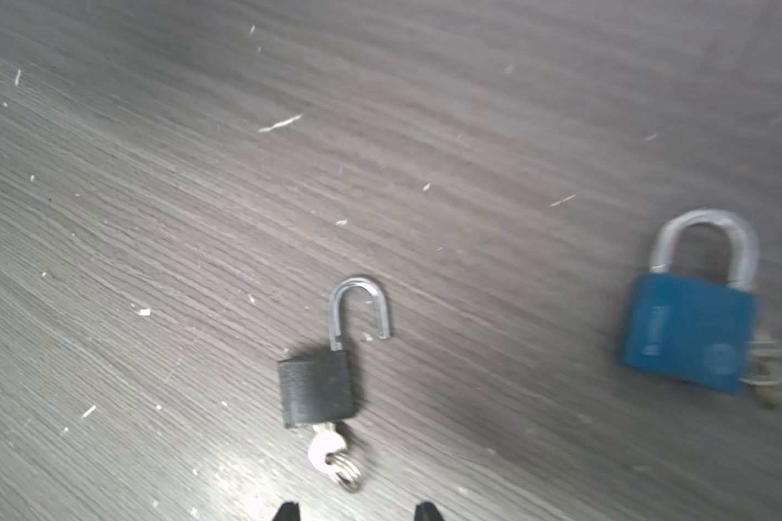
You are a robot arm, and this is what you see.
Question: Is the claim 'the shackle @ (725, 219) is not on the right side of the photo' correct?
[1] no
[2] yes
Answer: [1]

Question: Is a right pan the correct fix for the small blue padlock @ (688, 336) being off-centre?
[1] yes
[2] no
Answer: [1]

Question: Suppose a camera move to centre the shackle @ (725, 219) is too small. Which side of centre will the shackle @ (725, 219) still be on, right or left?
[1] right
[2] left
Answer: [1]

